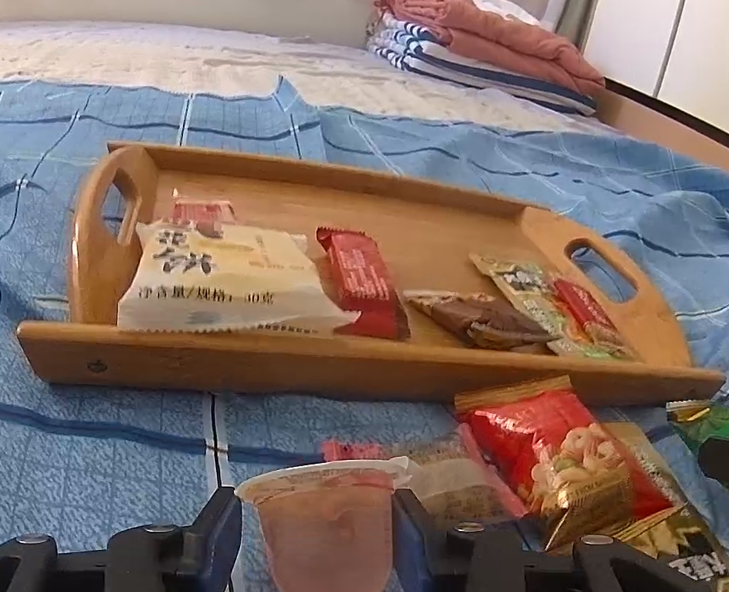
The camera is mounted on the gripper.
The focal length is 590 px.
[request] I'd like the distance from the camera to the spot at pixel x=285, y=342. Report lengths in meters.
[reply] About 0.227 meters.
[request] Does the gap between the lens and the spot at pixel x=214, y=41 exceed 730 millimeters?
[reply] Yes.
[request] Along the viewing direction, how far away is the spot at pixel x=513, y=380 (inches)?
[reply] About 10.2 inches.
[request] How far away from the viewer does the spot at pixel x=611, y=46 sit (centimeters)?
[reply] About 146.4 centimeters.
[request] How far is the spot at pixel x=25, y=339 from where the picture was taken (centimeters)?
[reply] About 19.1 centimeters.
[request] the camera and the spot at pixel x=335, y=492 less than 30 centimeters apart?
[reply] Yes.
